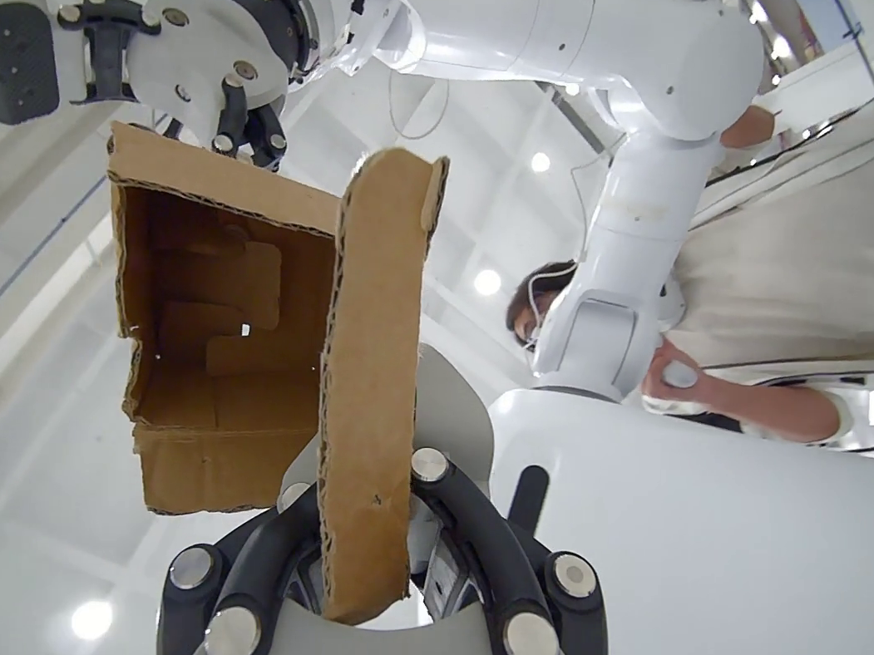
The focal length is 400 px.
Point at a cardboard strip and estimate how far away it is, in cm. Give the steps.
Location: (382, 238)
Opposite edges: (321, 381), (414, 390)
Size in the image = sqrt((414 - 321)^2 + (390 - 381)^2) = 93 px
Real size: about 1.9 cm
Distance = focal length * real size / size in the image = 400 * 1.9 / 93 = 8.2 cm
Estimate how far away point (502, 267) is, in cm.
462.3
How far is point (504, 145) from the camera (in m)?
4.485
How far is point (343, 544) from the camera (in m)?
0.075
